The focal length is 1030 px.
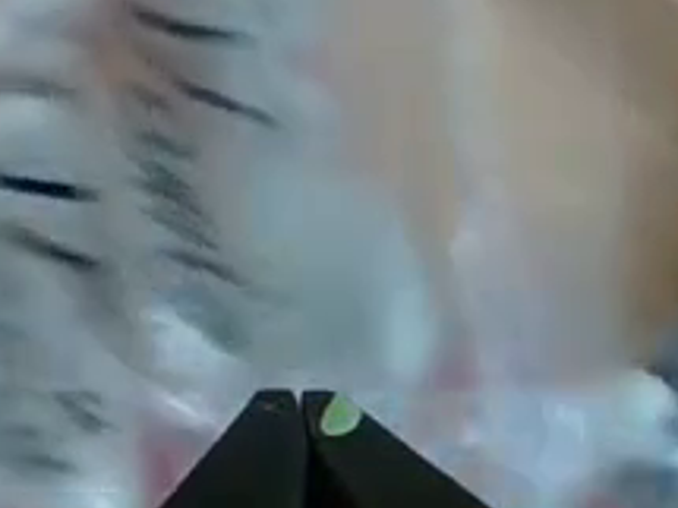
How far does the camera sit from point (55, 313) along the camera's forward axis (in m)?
0.17

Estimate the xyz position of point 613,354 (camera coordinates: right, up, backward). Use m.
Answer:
(0.061, -0.023, -0.240)

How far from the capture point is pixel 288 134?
0.601 ft

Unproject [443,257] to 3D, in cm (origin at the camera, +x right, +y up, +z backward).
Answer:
(2.0, -0.1, -20.9)

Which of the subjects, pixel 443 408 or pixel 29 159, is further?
pixel 443 408

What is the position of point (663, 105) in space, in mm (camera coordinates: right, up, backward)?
(65, 30, -220)

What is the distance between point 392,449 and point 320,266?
10.7cm

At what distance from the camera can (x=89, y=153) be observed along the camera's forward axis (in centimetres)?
16.8

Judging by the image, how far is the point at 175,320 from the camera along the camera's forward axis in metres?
0.19

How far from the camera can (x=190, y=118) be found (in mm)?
174

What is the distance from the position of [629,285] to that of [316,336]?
75 millimetres

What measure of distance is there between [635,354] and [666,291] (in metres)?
0.02

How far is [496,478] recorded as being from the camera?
0.23 m

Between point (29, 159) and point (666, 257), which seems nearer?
point (29, 159)

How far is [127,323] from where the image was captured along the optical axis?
0.598 ft

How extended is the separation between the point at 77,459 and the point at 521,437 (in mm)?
100

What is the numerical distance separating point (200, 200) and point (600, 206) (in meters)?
0.09

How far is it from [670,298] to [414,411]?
0.07 metres

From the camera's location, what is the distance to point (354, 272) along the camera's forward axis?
0.658ft

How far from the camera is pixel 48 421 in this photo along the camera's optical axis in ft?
0.59

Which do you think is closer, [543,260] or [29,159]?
[29,159]
